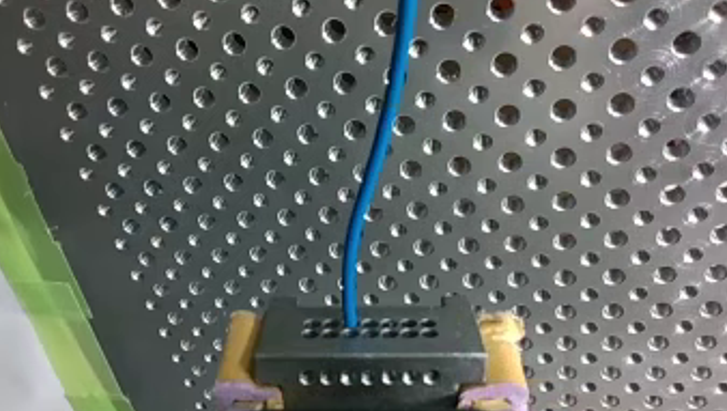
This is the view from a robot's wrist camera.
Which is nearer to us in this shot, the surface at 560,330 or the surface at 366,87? surface at 366,87
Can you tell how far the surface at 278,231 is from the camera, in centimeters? 29.9
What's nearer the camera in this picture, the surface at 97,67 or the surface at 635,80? surface at 635,80
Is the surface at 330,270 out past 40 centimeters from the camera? No
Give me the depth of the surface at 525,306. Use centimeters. 29.8
